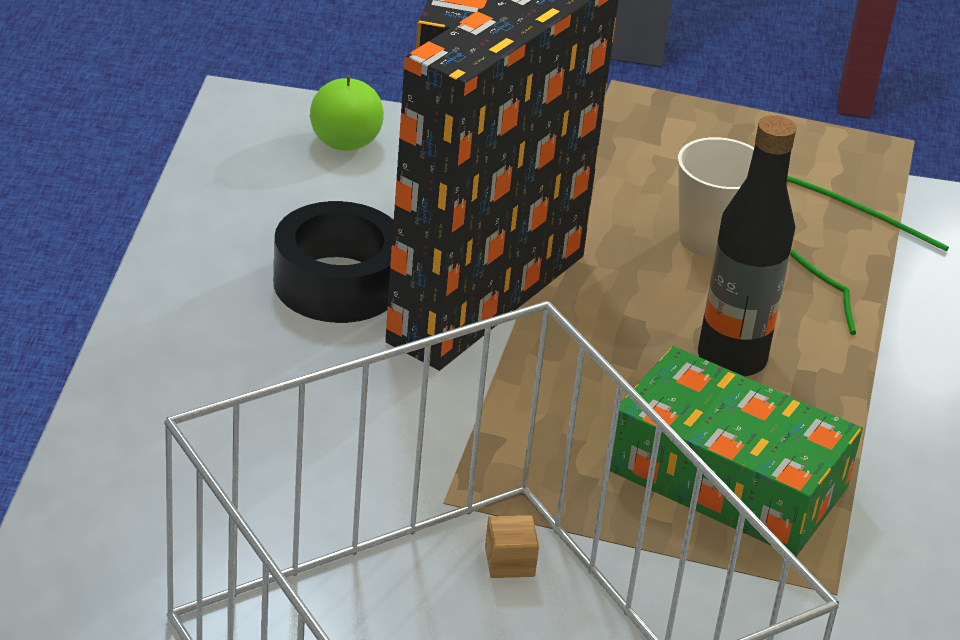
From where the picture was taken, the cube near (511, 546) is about one hundred fifty-nine centimetres away.
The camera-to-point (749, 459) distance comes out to one hundred sixty-four centimetres.
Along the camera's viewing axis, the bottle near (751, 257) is one hundred seventy-four centimetres out.
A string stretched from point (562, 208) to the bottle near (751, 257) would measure nineteen centimetres.
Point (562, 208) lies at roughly one hundred eighty-five centimetres from the camera.
